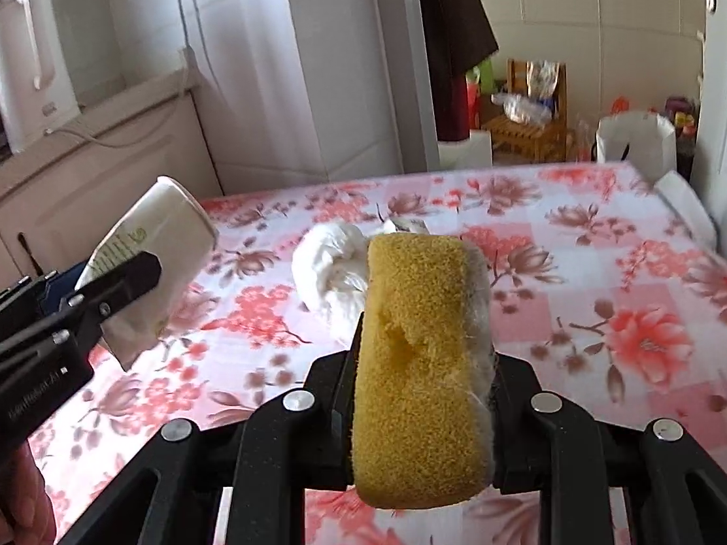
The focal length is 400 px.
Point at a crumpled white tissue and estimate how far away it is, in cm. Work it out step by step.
Pixel: (332, 272)
Edges: (328, 326), (330, 221)
Span in the image = √((330 − 328)² + (326 − 221)²) = 105 px
Physical span ≈ 8.3 cm
Distance from the camera = focal length × physical span ÷ span in the image = 400 × 8.3 ÷ 105 = 31.6 cm
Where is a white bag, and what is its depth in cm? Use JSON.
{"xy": [636, 142], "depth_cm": 136.4}
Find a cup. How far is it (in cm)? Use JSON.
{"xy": [155, 246], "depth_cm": 16.6}
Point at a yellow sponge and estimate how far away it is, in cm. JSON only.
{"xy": [417, 372], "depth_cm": 7.8}
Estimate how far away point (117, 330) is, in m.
0.145
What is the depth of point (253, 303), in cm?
35.9
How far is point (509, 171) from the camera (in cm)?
52.8
